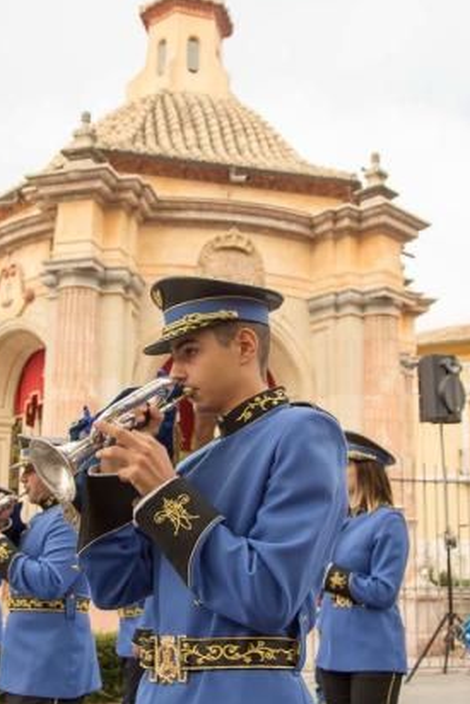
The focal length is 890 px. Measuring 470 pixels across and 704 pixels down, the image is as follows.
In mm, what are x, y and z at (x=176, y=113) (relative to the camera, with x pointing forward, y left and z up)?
(19361, 1258, 5152)

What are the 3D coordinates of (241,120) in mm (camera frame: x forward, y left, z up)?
(19592, -147, 5057)

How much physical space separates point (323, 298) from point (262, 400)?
13.9m

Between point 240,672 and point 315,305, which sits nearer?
point 240,672

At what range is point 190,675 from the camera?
7.93ft

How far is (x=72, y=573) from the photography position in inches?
195

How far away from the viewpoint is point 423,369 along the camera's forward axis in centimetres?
1301

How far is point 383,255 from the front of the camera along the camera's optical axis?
53.8ft

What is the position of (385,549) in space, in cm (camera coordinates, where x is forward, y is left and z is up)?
(531, -89, -117)

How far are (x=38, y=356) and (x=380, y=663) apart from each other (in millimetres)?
13312

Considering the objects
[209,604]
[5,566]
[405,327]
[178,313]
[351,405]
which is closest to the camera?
[209,604]

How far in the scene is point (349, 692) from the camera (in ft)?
17.1

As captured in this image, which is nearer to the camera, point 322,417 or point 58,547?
point 322,417

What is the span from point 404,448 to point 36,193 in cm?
800

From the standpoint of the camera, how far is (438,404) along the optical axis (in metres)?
12.9

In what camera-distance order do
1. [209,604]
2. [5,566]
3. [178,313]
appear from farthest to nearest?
[5,566]
[178,313]
[209,604]

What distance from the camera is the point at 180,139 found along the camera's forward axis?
1812 cm

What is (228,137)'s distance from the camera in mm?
18531

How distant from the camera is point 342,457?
2595 millimetres

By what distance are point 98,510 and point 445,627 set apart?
13.5 m

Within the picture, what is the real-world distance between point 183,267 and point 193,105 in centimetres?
575

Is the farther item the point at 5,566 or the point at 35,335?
the point at 35,335

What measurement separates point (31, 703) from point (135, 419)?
268cm
